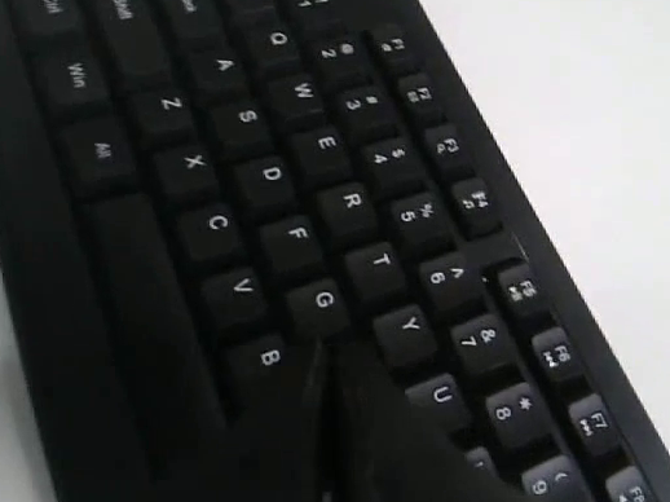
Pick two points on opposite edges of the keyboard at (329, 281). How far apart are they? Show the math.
True span ≈ 14.6 cm
Edge pixels: (17, 334), (550, 244)
Span in pixels = sqrt((550 - 17)^2 + (334 - 244)^2) = 541 px
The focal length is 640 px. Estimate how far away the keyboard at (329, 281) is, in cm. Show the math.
Distance from the camera = focal length * true span / span in pixels = 640 * 14.6 / 541 = 17.3 cm
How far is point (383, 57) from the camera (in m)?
0.199
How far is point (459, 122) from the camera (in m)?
0.198
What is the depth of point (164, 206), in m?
0.168
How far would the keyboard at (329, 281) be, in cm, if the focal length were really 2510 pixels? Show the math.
Distance from the camera = focal length * true span / span in pixels = 2510 * 14.6 / 541 = 67.7 cm
